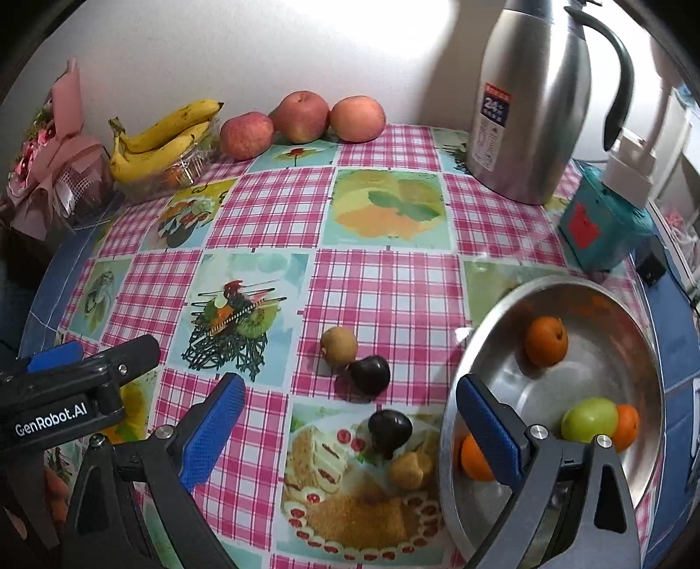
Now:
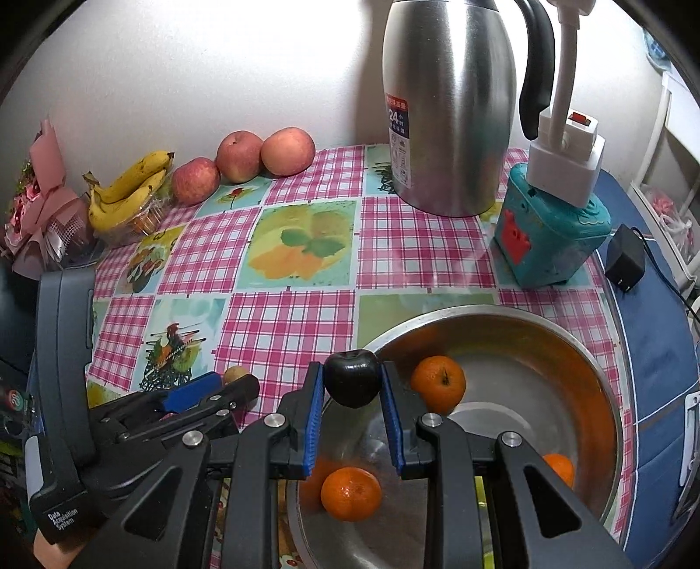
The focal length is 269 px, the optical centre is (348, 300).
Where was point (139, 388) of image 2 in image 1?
[182, 360]
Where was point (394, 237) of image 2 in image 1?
[482, 212]
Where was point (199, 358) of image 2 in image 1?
[278, 320]
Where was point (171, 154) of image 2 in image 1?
[220, 104]
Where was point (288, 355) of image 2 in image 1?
[401, 315]
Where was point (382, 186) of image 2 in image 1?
[457, 166]
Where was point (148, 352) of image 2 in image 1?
[194, 316]
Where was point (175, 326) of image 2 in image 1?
[237, 284]
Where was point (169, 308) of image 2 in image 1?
[225, 263]
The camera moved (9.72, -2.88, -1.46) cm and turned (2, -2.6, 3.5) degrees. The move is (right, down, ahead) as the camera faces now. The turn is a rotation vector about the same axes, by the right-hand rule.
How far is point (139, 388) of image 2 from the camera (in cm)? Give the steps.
Match in image 1: (182, 360)
Lens distortion: too large to triangulate
Estimated depth ≈ 21.6 cm
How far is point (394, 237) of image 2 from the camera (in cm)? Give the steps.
Match in image 1: (482, 212)
Lens distortion: too large to triangulate
Estimated depth ≈ 25.1 cm
